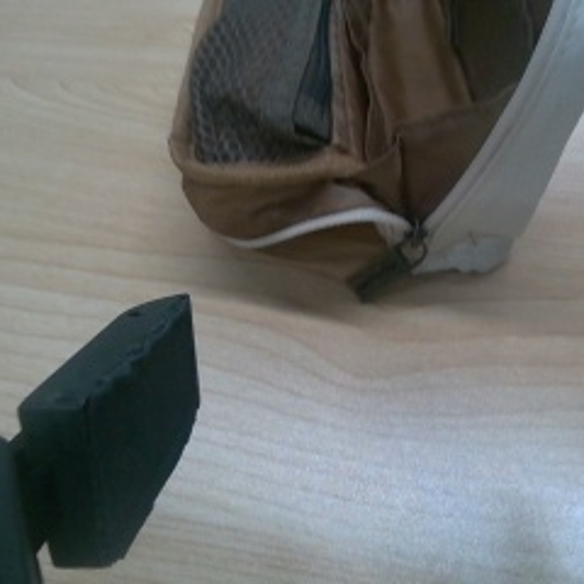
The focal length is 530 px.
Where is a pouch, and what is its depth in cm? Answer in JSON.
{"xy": [378, 113], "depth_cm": 14.8}
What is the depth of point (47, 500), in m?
0.06
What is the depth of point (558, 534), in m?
0.13
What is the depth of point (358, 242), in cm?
17.0
